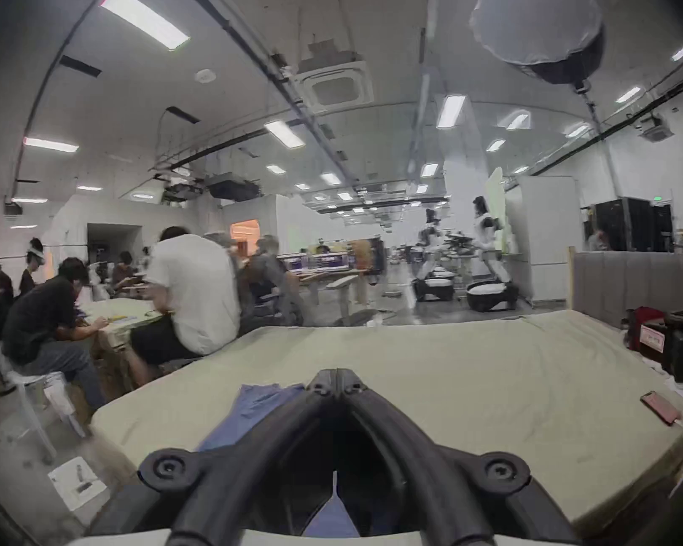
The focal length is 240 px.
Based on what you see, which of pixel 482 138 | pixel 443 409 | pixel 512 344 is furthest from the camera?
pixel 482 138

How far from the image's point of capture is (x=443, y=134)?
5.38 m

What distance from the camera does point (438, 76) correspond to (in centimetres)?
406.2

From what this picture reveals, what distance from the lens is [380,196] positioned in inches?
340.89

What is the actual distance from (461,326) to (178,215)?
27.183 ft

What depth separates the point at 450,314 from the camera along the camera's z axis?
294.3 centimetres

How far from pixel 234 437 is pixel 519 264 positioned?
394.1cm

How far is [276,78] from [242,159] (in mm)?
4874

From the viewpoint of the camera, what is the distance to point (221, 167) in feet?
21.88

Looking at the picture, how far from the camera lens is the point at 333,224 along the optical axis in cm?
903.7

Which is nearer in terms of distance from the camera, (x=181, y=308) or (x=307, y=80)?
(x=181, y=308)

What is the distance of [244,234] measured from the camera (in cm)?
751.1

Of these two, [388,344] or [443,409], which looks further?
[388,344]

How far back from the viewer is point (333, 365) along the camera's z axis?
0.88 metres

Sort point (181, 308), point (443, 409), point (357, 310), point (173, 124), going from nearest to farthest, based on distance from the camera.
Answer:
point (443, 409) → point (181, 308) → point (357, 310) → point (173, 124)

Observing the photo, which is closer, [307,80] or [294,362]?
[294,362]

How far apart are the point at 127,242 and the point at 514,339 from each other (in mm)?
8545

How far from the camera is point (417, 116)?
5.12 m

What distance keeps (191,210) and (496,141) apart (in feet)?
33.59

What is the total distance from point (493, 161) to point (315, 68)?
253.75 inches

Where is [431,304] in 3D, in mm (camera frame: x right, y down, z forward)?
(1438, 503, 3652)

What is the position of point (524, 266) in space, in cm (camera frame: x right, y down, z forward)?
(266.5, -8.0, 285.5)

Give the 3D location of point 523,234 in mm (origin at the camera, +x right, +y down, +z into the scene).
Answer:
(2595, -530, 2758)
